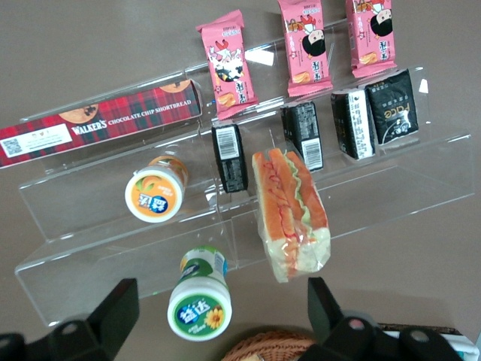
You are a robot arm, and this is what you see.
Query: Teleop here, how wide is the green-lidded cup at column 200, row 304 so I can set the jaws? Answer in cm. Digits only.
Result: 5.0
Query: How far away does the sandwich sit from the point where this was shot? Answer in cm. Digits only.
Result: 22.9
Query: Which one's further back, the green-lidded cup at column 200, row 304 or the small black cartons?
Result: small black cartons
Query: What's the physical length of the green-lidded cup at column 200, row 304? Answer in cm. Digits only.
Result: 9.1
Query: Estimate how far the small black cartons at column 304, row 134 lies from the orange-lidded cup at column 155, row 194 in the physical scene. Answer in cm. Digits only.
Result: 16.4
